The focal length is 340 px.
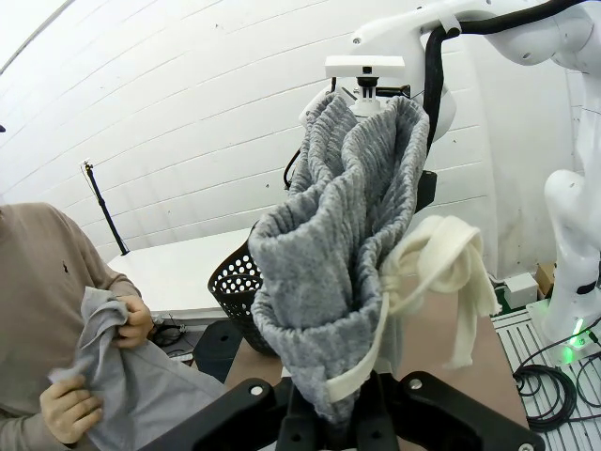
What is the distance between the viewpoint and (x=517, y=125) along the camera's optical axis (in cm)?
139.9

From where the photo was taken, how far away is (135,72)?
1613 mm

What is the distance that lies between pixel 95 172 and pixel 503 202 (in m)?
2.450

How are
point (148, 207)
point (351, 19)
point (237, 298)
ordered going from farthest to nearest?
point (148, 207) → point (351, 19) → point (237, 298)

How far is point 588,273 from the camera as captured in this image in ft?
1.722

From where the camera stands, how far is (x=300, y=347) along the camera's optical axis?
7.9 centimetres

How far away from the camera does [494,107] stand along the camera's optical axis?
54.84 inches

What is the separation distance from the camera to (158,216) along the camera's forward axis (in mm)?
1964

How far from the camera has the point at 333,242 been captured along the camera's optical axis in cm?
7.9

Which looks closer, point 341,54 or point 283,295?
point 283,295

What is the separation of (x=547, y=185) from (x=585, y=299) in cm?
27.1

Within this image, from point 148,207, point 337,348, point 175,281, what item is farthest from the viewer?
point 148,207

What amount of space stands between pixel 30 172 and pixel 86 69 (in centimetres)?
101.8

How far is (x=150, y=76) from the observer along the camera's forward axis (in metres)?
1.617

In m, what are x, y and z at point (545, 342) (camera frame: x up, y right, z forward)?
(-0.275, 0.596, 0.637)

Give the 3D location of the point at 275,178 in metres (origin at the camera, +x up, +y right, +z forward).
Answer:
(0.267, -0.126, 1.752)

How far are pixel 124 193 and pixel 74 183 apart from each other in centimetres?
46.1

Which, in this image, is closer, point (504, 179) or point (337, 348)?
point (337, 348)

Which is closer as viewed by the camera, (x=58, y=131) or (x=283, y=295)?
(x=283, y=295)

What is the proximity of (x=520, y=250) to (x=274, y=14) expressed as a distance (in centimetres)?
182.9

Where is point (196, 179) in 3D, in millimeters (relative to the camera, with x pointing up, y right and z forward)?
(276, -577, 1829)

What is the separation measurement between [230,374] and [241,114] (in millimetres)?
1318

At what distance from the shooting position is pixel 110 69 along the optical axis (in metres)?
1.612
